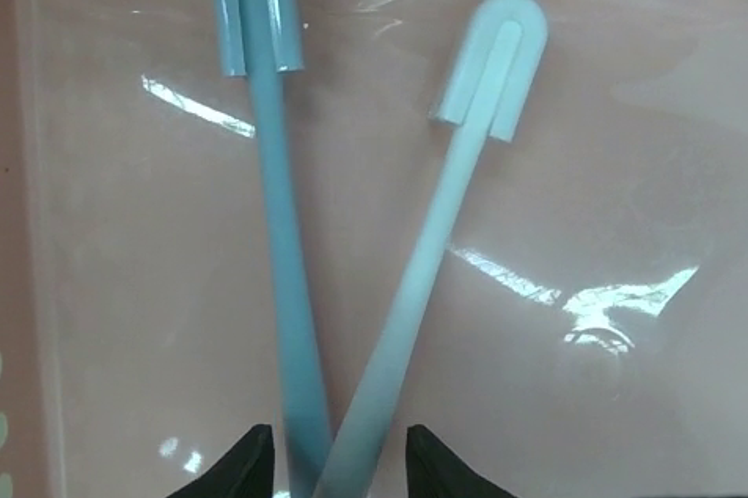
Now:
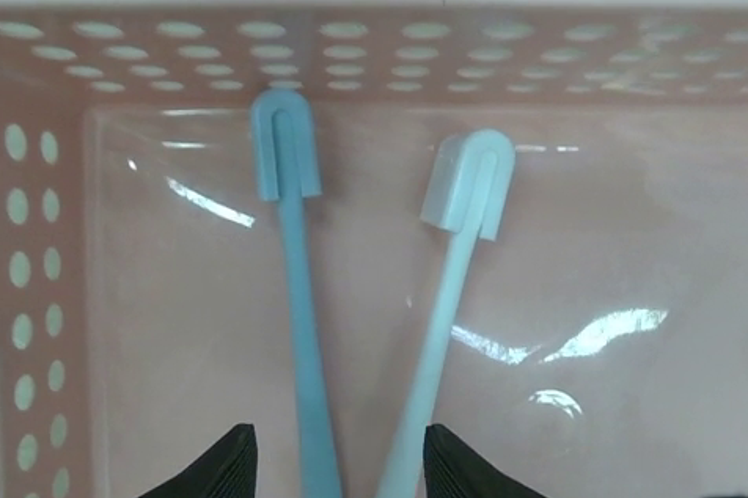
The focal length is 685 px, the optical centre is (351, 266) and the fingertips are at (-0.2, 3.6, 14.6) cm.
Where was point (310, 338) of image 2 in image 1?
[295, 258]
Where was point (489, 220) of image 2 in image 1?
[504, 114]
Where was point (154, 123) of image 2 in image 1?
out of view
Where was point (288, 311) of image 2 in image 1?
[269, 225]
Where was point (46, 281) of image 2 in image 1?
out of view
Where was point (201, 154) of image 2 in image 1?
[163, 21]
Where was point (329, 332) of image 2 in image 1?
[318, 252]
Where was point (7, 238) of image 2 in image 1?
out of view
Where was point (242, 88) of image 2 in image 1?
out of view
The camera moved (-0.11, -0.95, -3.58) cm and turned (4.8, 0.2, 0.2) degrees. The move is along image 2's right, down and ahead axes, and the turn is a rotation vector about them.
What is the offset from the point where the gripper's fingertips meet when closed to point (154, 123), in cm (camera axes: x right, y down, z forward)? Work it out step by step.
Match in image 1: out of view, so can't triangulate
Estimated depth ≈ 19.0 cm
Right of the camera = (x - centre x) * depth / focal length = (154 - 351) * 19.0 / 685 = -5.5 cm
Down from the camera = (y - centre y) * depth / focal length = (123 - 266) * 19.0 / 685 = -4.0 cm
Offset = (right, down, depth) - fingertips = (-5.5, -4.0, 19.0) - (-0.2, 3.6, 14.6) = (-5.3, -7.6, 4.4) cm
Is that point where the fingertips would close? no
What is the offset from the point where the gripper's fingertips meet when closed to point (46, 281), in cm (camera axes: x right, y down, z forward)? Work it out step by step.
Match in image 1: out of view, so can't triangulate
Estimated depth ≈ 17.1 cm
Right of the camera = (x - centre x) * depth / focal length = (46 - 351) * 17.1 / 685 = -7.6 cm
Down from the camera = (y - centre y) * depth / focal length = (281 - 266) * 17.1 / 685 = 0.4 cm
Offset = (right, down, depth) - fingertips = (-7.6, 0.4, 17.1) - (-0.2, 3.6, 14.6) = (-7.4, -3.2, 2.5) cm
Is that point where the fingertips would close? no
